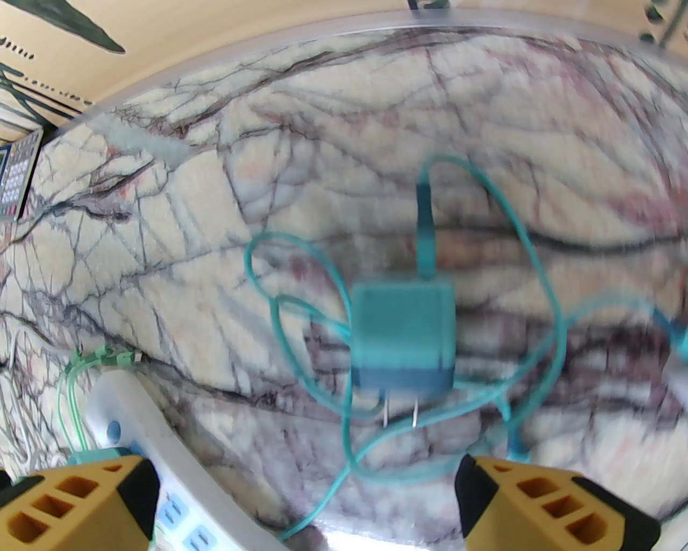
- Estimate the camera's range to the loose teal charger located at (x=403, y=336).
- ~13.0 cm
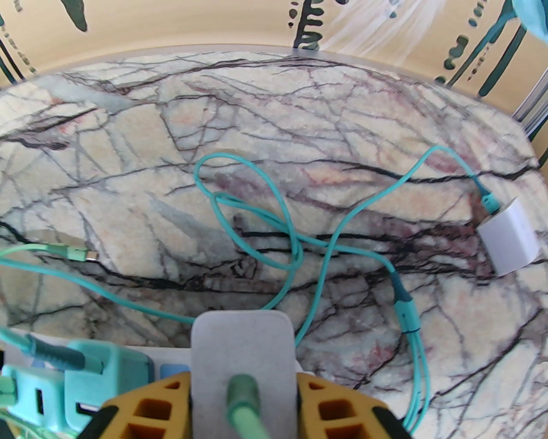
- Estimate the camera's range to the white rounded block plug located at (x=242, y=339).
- ~7.9 cm
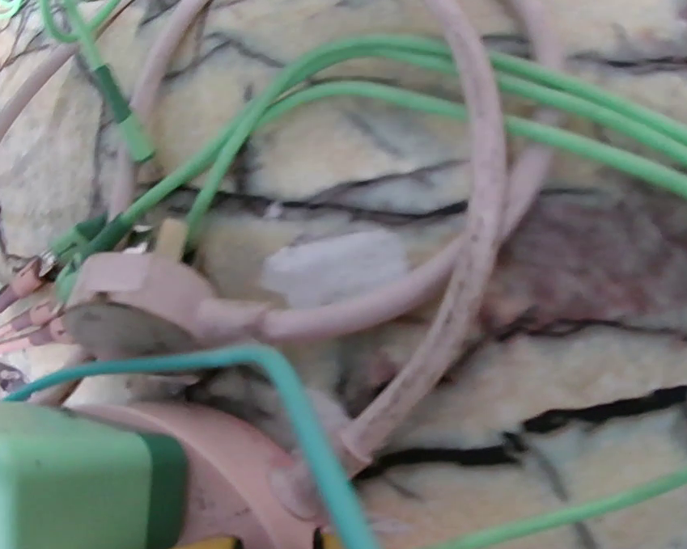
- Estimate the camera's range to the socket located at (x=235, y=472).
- ~9.8 cm
